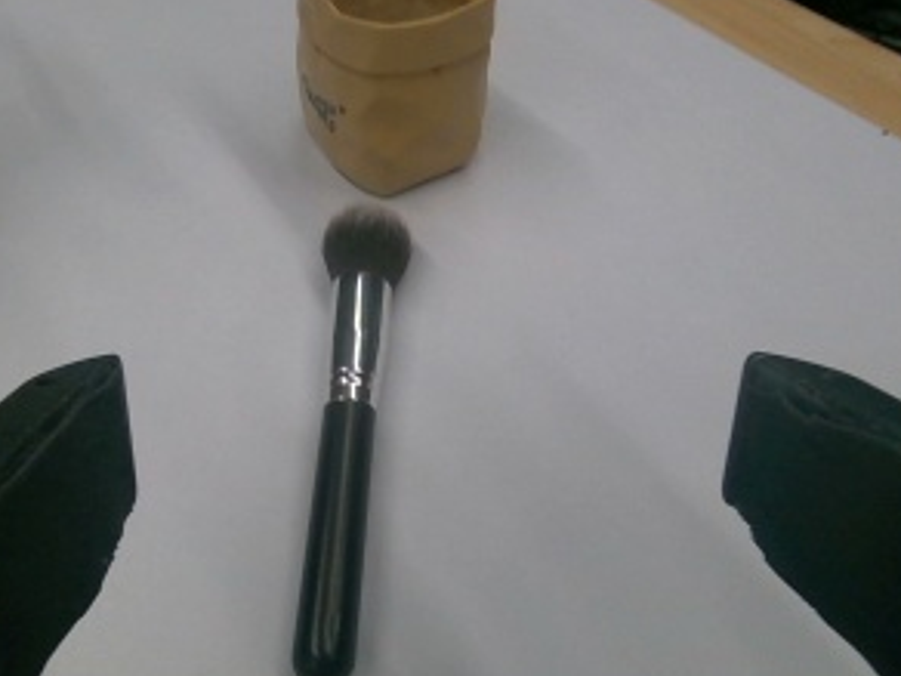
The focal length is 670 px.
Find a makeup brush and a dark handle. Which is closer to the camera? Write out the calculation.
Makeup brush: pixel (365, 242), depth ~ 23.9 cm
Dark handle: pixel (337, 517), depth ~ 18.7 cm
Comparison: 18.7 < 23.9
Closer: dark handle
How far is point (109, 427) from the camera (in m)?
0.08
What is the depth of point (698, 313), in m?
0.25
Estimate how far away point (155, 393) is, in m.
0.23
